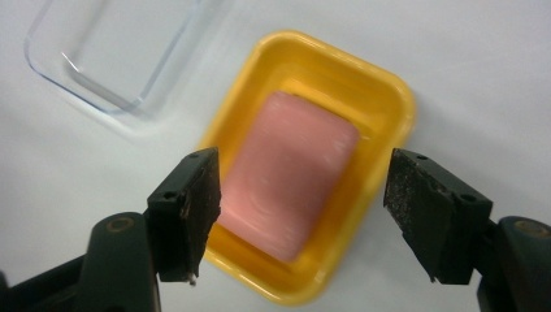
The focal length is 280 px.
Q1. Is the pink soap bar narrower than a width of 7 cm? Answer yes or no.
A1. yes

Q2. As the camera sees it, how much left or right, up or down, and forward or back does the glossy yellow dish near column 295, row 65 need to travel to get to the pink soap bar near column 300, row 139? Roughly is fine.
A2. right by 0 cm, then down by 5 cm, then back by 3 cm

